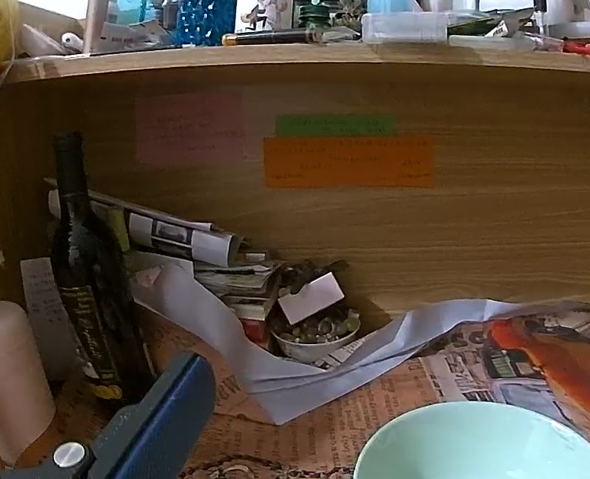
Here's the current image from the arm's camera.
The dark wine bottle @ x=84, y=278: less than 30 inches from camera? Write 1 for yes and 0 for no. 1
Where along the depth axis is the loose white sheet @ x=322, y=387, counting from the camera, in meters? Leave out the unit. 0.486
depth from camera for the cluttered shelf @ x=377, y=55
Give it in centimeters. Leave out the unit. 33.0
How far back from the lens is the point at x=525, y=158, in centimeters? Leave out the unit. 53.7
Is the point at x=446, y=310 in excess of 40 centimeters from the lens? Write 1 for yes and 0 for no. 1
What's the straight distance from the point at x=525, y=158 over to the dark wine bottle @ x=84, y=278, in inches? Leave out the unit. 20.6
